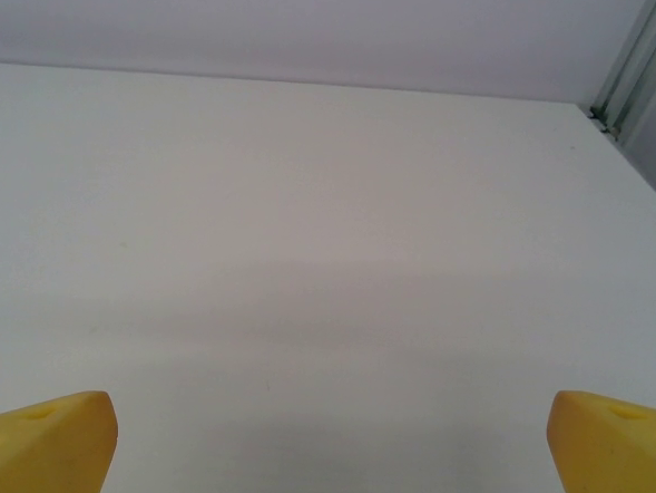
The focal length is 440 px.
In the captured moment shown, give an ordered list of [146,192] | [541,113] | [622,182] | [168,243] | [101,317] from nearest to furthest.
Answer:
[101,317] < [168,243] < [146,192] < [622,182] < [541,113]

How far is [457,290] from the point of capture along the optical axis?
0.773 ft

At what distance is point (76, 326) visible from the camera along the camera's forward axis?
0.205 m

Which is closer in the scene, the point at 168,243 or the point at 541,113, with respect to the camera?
the point at 168,243

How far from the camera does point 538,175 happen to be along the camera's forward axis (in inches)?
12.82

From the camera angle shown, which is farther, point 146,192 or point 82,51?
point 82,51

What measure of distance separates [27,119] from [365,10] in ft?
1.019

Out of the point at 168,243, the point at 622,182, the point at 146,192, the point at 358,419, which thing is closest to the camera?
the point at 358,419

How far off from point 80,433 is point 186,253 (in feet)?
0.553

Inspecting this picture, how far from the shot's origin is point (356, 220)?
27.4 centimetres

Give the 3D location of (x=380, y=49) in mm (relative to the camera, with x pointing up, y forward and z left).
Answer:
(202, 443, -54)

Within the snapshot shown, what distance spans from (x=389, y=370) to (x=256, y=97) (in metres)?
0.288

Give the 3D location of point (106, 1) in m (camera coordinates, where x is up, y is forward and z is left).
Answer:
(0.233, 0.412, 0.211)

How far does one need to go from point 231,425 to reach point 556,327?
165 mm

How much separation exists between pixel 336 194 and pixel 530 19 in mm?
299

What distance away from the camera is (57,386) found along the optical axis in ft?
0.601

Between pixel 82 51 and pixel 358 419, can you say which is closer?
pixel 358 419

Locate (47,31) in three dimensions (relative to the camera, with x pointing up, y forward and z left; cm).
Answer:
(21.3, 43.1, 27.9)

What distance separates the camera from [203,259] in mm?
242

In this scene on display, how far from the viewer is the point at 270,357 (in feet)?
0.654

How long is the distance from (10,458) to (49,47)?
1.640 ft

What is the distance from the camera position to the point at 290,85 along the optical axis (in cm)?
41.7

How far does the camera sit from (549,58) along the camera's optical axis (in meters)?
0.446
